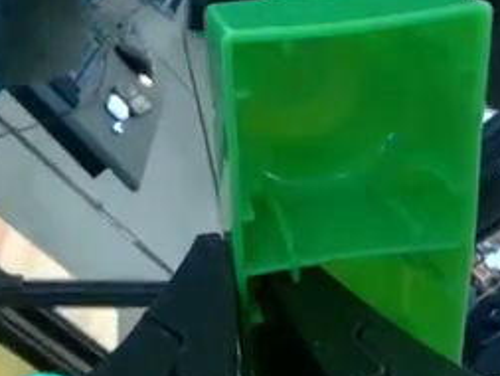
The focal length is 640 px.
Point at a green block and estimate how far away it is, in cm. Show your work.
Position in the image: (348, 68)
Edges: (223, 155), (477, 174)
Span in the image = √((477 - 223)² + (174 - 155)²) = 255 px
Real span ≈ 3.5 cm
Depth = focal length × real span / span in the image = 640 × 3.5 / 255 = 8.8 cm
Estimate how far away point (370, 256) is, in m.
0.085
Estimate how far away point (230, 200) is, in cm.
8.5
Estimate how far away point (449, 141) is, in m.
0.086
